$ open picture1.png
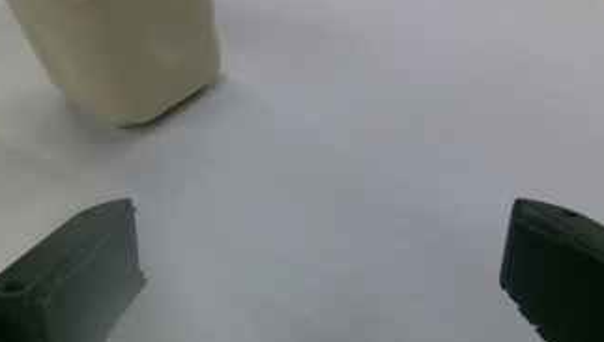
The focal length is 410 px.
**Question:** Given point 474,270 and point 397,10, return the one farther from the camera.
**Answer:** point 397,10

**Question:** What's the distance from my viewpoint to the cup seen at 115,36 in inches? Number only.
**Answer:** 6.9

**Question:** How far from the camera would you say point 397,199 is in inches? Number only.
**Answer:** 7.2

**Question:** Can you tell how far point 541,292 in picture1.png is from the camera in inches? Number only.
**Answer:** 3.2

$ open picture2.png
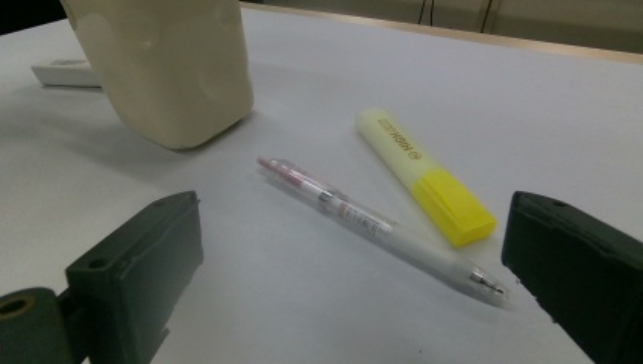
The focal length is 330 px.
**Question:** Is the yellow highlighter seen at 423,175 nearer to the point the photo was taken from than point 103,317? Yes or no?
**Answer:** No

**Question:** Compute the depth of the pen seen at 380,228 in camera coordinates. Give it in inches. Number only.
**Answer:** 6.3

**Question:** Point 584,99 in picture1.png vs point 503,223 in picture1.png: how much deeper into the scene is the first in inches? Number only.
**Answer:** 2.3

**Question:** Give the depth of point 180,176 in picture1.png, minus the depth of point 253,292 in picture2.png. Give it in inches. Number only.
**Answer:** 1.8

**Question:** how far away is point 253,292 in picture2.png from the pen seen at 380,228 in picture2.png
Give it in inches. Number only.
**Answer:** 2.6

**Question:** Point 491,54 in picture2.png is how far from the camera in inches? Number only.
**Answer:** 13.3

